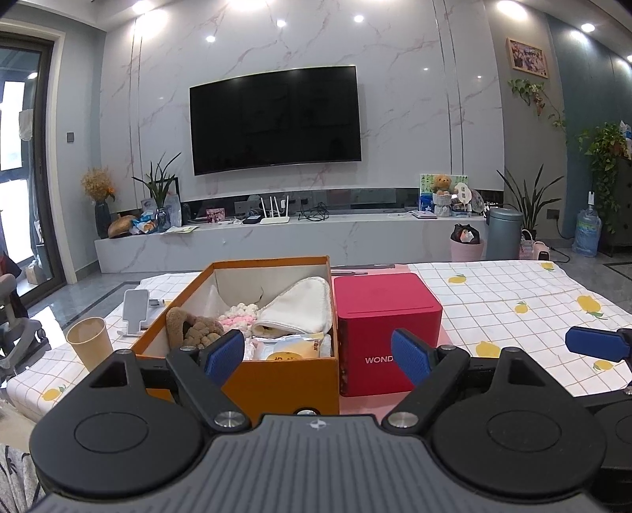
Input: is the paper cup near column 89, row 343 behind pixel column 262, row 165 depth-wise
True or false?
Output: False.
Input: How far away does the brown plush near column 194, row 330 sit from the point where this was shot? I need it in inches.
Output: 14.2 in.
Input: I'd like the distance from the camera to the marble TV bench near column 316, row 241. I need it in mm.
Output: 1944 mm.
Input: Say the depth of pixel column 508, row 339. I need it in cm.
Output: 41.4 cm.
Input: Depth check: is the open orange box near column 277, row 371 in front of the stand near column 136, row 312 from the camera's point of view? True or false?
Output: True.
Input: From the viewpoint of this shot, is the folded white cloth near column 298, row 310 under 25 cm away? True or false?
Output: False.
